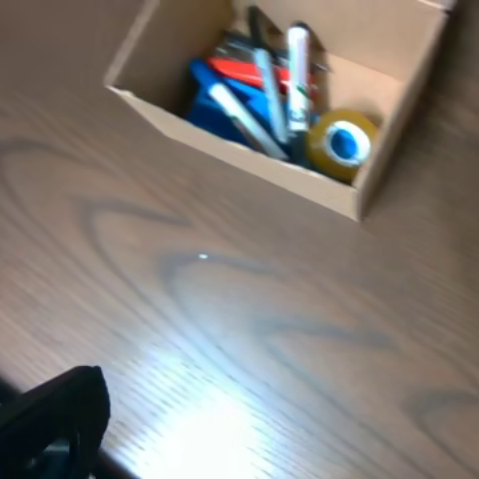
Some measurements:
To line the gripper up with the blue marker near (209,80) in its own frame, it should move 8.1 cm left and 4.2 cm up.
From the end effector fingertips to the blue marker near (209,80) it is 31.8 cm.
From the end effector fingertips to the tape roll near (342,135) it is 27.1 cm.
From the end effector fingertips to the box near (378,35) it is 31.0 cm.
